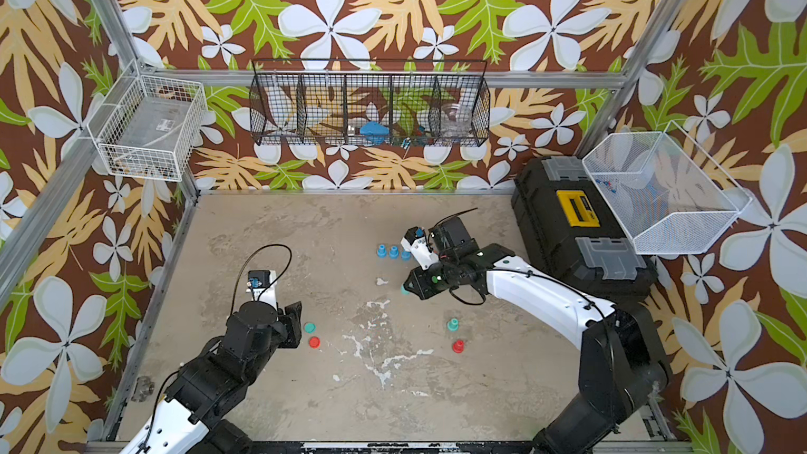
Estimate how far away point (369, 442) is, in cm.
79.3
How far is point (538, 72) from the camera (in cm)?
96.1
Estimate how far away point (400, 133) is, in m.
1.084
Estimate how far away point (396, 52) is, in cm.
91.8
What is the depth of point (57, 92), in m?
0.701
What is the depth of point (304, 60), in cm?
92.9
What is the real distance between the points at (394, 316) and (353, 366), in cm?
16.2
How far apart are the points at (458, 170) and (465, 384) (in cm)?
64.7
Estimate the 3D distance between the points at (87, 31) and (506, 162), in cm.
111.0
